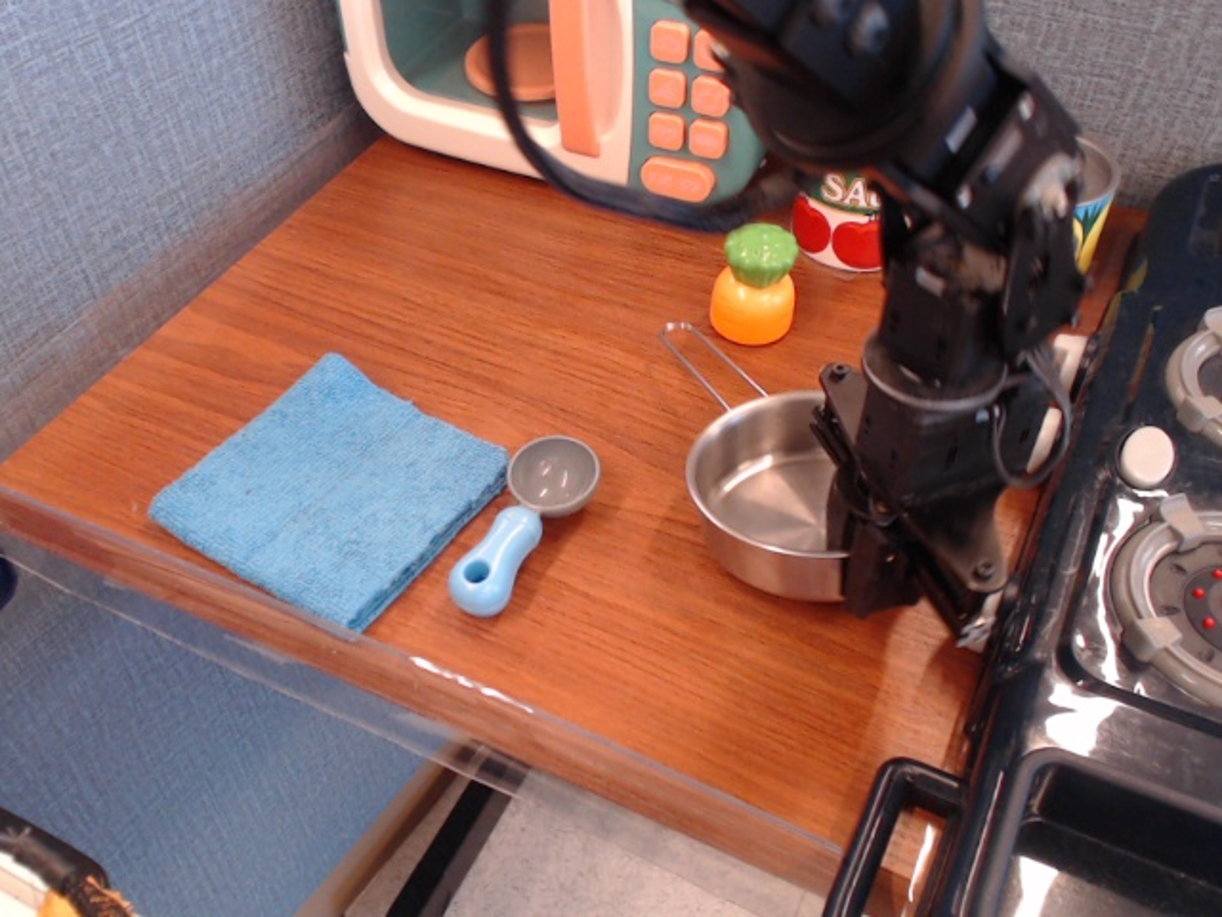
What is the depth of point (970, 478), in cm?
35.6
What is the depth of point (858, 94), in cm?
20.9
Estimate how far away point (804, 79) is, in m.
0.196
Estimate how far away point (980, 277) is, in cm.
30.4
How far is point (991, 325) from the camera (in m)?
0.308
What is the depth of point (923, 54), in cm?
20.8
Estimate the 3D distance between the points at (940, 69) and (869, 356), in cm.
13.2
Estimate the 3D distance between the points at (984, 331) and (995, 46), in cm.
8.7
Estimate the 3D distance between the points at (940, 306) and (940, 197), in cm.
5.3
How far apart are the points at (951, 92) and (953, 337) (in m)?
0.106
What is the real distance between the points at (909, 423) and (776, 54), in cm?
16.4
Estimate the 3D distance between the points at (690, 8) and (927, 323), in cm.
13.7
